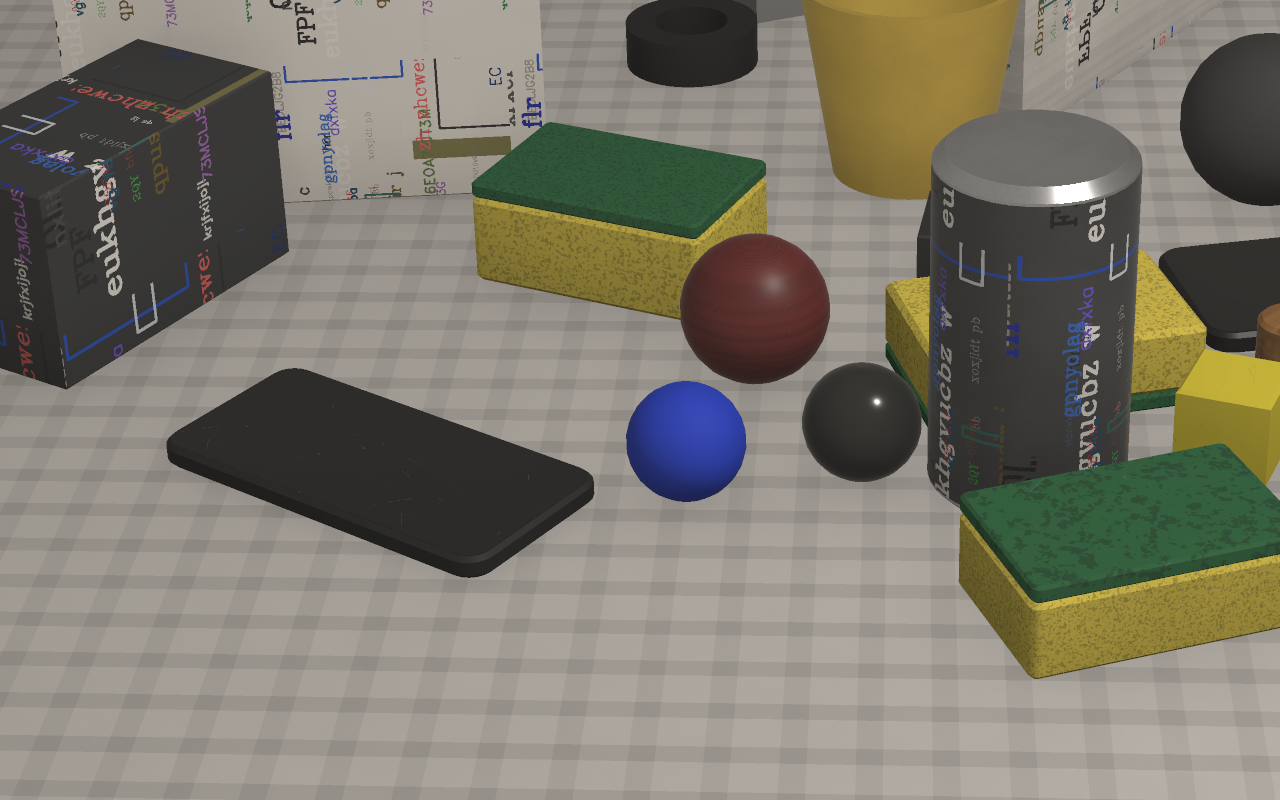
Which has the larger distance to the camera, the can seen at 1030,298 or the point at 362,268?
point at 362,268
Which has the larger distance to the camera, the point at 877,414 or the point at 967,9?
point at 967,9
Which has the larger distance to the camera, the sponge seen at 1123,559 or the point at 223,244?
point at 223,244
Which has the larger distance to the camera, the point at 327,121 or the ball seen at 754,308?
point at 327,121
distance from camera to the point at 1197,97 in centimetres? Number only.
118.3
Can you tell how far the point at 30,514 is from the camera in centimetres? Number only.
103.4
